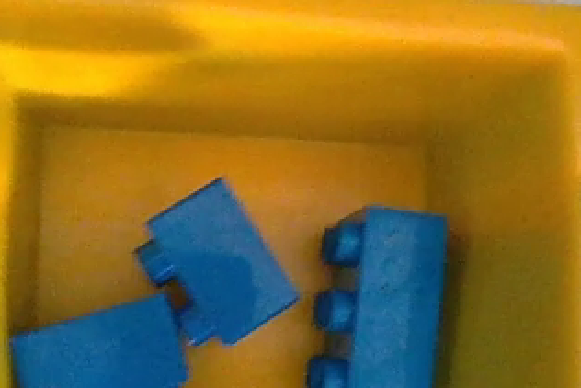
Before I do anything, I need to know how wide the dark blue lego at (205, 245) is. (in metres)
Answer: 0.019m
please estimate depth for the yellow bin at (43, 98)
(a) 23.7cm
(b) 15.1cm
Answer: (b)
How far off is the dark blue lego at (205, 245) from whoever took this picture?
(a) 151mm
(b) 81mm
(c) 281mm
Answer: (a)
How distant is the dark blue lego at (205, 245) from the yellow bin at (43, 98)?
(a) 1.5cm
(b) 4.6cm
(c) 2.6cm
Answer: (b)
